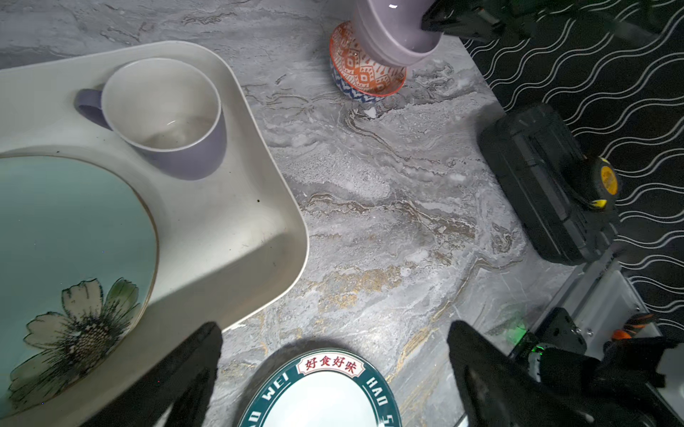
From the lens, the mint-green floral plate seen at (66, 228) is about 230 mm away.
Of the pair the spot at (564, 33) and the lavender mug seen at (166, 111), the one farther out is the spot at (564, 33).
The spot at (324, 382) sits 268 mm from the camera.
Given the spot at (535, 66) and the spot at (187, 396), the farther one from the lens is the spot at (535, 66).
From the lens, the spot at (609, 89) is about 395 mm away.
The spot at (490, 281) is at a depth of 365 mm.
